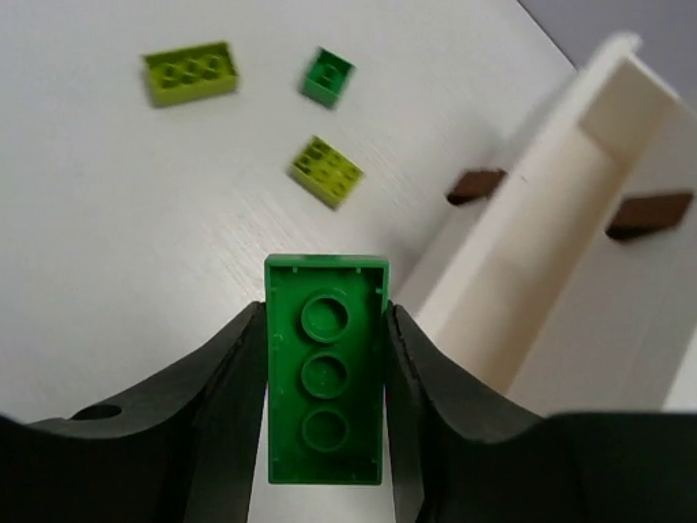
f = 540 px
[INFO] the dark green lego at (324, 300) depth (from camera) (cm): 14.4
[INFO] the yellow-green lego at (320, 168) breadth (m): 0.045
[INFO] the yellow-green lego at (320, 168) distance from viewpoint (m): 0.398
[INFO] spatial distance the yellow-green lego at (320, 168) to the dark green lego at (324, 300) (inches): 10.5
